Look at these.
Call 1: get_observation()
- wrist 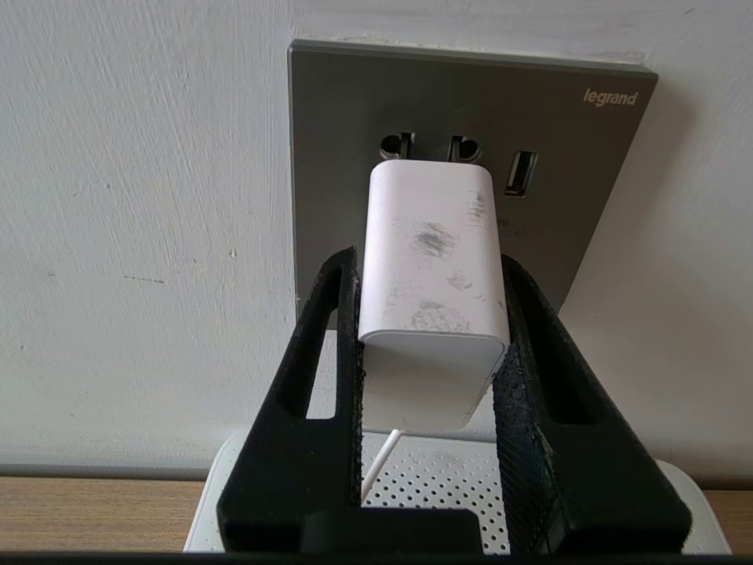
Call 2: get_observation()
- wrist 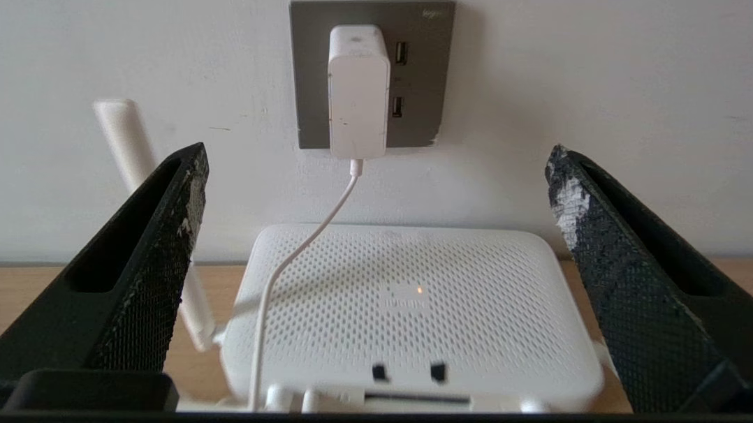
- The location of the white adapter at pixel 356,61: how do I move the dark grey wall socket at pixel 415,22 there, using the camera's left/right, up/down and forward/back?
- left 3.0 cm; down 2.7 cm; back 3.1 cm
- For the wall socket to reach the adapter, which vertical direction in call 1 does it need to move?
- down
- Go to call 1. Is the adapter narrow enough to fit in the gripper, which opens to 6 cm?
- yes
